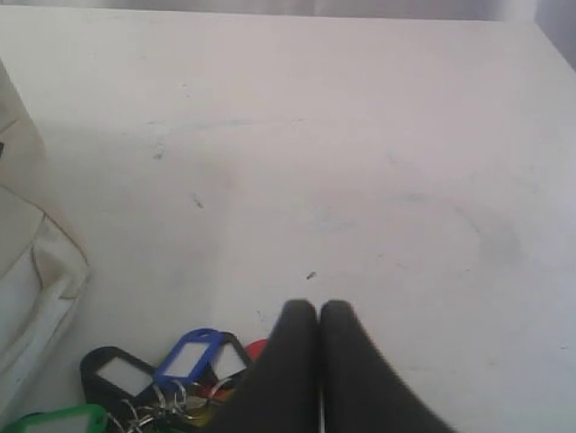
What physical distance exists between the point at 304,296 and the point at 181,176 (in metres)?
0.15

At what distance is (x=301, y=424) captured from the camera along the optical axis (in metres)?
0.08

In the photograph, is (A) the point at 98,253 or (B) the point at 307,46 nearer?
(A) the point at 98,253

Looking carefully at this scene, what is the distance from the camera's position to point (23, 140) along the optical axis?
35.7 centimetres

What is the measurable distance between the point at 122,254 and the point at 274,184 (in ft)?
0.40

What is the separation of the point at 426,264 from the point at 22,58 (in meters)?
0.47

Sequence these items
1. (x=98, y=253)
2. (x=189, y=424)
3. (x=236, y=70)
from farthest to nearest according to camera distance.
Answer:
1. (x=236, y=70)
2. (x=98, y=253)
3. (x=189, y=424)

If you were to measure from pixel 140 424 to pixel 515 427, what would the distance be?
17.3cm

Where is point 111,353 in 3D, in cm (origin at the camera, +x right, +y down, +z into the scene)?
(-8.9, 6.9, 30.6)

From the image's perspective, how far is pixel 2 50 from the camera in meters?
0.62

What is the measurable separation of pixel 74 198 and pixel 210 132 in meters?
0.12

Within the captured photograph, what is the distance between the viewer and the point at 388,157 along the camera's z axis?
1.529 ft

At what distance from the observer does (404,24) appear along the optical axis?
27.24 inches

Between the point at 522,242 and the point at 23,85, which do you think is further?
the point at 23,85

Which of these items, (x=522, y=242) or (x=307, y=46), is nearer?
(x=522, y=242)

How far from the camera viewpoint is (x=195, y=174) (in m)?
0.45

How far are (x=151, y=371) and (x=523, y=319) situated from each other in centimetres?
20.4

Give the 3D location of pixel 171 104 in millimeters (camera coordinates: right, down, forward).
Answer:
(-104, -100, 531)

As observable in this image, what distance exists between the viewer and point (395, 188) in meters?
0.43

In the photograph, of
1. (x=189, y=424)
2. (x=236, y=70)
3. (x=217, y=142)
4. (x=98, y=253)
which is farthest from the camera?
(x=236, y=70)

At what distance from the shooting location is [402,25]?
27.10 inches

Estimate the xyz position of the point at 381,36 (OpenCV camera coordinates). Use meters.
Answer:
(0.107, -0.205, 0.664)

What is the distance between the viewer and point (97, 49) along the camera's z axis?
623 mm
